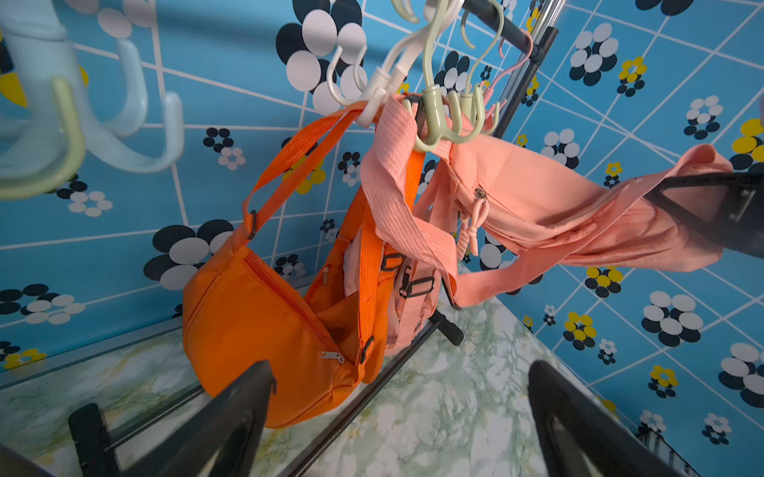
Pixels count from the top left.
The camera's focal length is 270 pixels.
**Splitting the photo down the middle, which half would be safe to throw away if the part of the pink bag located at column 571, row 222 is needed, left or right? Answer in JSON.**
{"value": "left"}

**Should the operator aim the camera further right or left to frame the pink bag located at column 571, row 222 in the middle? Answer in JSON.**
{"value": "right"}

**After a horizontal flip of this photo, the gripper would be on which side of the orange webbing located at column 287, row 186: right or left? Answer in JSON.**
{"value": "left"}

